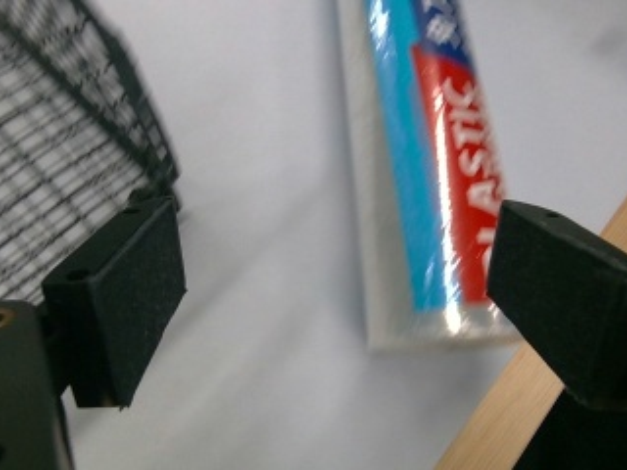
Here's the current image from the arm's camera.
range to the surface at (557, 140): 234 millimeters.
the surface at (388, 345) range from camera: 153 millimeters.
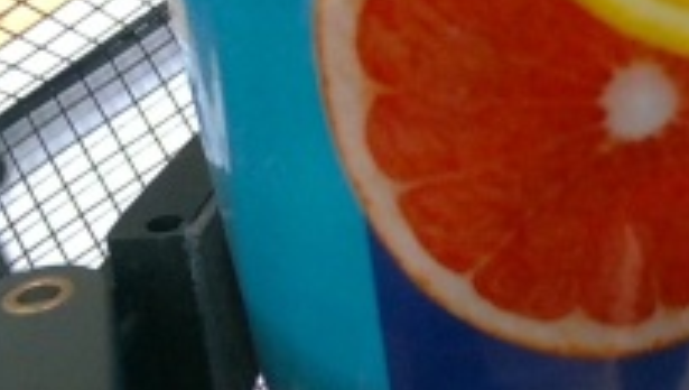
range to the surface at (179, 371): 84 millimeters.
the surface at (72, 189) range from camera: 296 millimeters.
